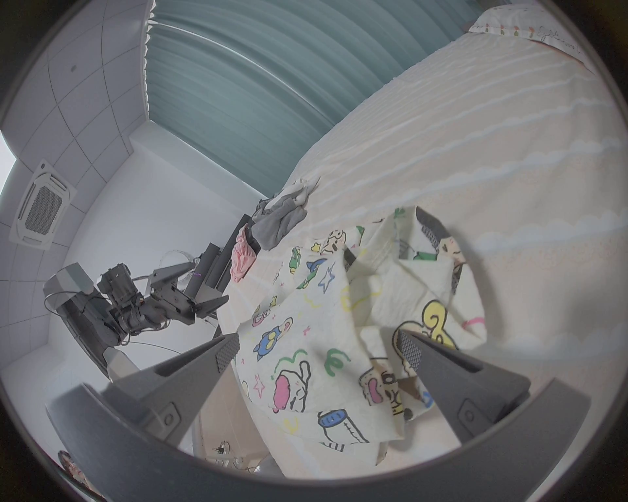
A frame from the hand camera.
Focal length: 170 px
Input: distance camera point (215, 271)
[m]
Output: 2.15 m
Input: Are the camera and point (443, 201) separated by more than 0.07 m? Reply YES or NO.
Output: YES
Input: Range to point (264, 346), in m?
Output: 0.15 m
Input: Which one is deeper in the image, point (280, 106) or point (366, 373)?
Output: point (280, 106)
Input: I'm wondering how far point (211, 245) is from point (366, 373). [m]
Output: 2.57 m
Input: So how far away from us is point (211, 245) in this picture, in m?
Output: 2.18 m
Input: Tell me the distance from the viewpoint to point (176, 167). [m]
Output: 1.88 m
